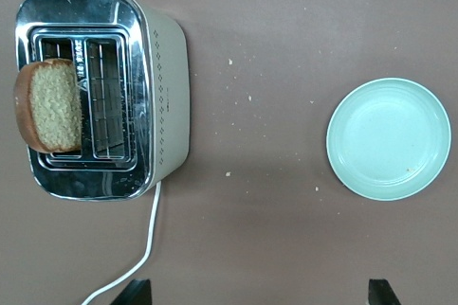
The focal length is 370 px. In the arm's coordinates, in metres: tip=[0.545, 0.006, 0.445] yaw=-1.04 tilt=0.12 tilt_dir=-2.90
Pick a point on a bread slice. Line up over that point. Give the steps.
Bread slice: pixel (46, 91)
Spot straight below the gripper: (287, 131)
Offset right in the picture ≈ -0.255 m
Offset up in the picture ≈ 0.079 m
Picture right, in the arm's axes = (cos(yaw), sin(yaw)) = (cos(-1.04), sin(-1.04)) = (0.506, -0.862)
Picture up, in the arm's axes = (-sin(yaw), cos(yaw)) = (0.862, 0.506)
Move = offset right × picture right + offset up × picture up = -0.255 × (0.506, -0.862) + 0.079 × (0.862, 0.506) = (-0.061, 0.260) m
New position = tip + move = (0.545, 0.006) + (-0.061, 0.260) = (0.484, 0.266) m
Length of the move = √((-0.061)² + 0.260²) = 0.267 m
Lined up to begin with (within 0.02 m)? 0.267 ≥ 0.02, so no
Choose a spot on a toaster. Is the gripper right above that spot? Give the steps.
Toaster: pixel (126, 49)
Spot straight below the gripper: (287, 131)
Offset right in the picture ≈ -0.175 m
Offset up in the picture ≈ 0.123 m
Picture right, in the arm's axes = (cos(yaw), sin(yaw)) = (cos(-1.04), sin(-1.04)) = (0.506, -0.862)
Picture up, in the arm's axes = (-sin(yaw), cos(yaw)) = (0.862, 0.506)
Move = offset right × picture right + offset up × picture up = -0.175 × (0.506, -0.862) + 0.123 × (0.862, 0.506) = (0.017, 0.213) m
New position = tip + move = (0.545, 0.006) + (0.017, 0.213) = (0.562, 0.219) m
Length of the move = √(0.017² + 0.213²) = 0.214 m
Lined up (within 0.02 m)? 0.214 ≥ 0.02, so no
